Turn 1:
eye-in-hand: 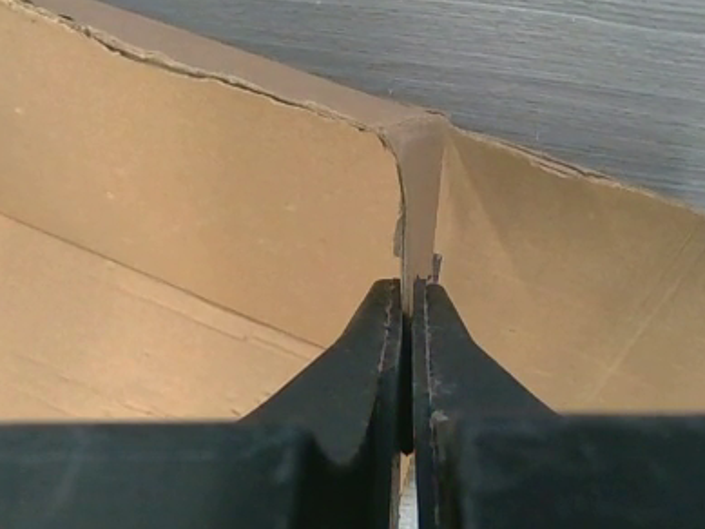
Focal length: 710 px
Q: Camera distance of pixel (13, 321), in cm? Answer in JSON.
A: {"estimate_cm": 37.4}
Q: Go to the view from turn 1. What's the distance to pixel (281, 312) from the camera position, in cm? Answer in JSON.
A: {"estimate_cm": 32.6}
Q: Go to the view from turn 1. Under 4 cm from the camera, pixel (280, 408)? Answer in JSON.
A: {"estimate": false}
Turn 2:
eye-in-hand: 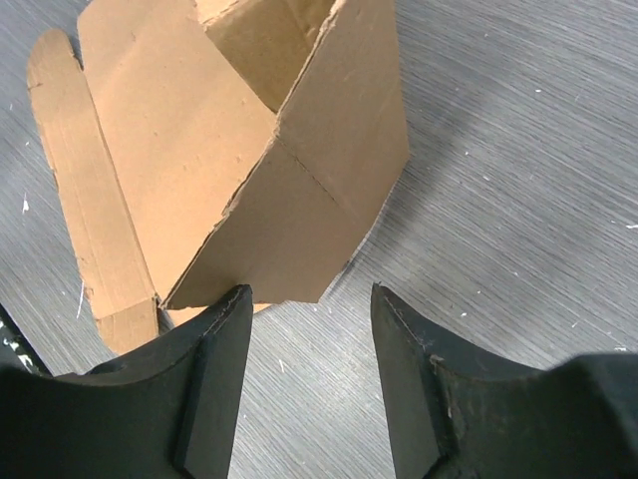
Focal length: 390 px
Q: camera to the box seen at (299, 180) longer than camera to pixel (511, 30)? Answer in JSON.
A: {"estimate": false}
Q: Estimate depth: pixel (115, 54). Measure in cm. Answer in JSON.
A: {"estimate_cm": 38.8}
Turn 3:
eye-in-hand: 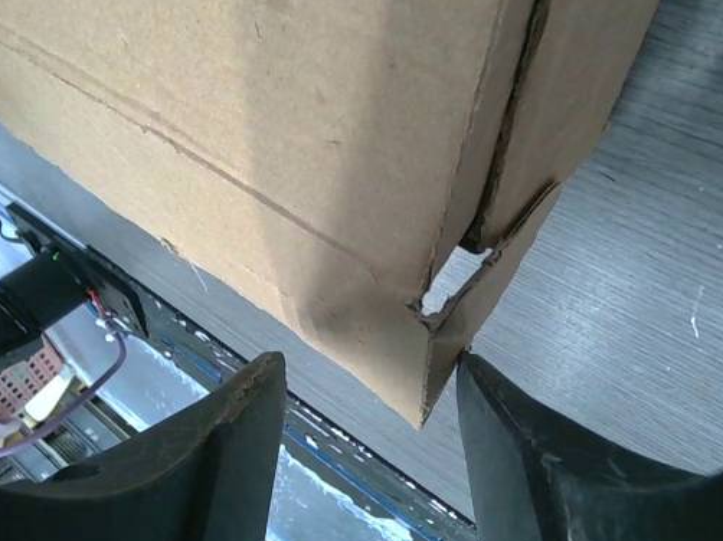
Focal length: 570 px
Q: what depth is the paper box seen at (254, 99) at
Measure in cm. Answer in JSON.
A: {"estimate_cm": 9.7}
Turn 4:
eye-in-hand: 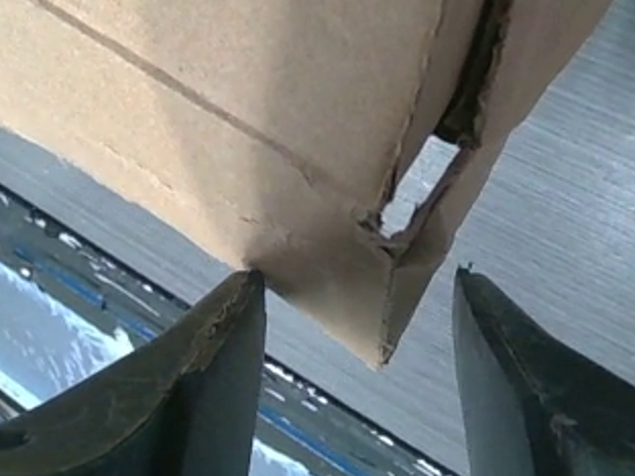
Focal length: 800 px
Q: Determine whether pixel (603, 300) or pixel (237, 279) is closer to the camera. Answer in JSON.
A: {"estimate": "pixel (237, 279)"}
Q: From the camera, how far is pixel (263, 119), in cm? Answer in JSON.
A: {"estimate_cm": 11.3}
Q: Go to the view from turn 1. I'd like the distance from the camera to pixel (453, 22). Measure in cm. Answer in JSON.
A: {"estimate_cm": 33.2}
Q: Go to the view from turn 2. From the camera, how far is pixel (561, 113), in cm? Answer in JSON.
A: {"estimate_cm": 24.5}
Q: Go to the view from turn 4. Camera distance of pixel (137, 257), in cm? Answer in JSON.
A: {"estimate_cm": 41.2}
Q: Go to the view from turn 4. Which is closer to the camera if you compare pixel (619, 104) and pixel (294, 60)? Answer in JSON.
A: {"estimate": "pixel (294, 60)"}
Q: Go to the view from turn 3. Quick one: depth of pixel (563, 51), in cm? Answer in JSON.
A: {"estimate_cm": 8.2}
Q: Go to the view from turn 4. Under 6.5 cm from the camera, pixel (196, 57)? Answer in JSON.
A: {"estimate": false}
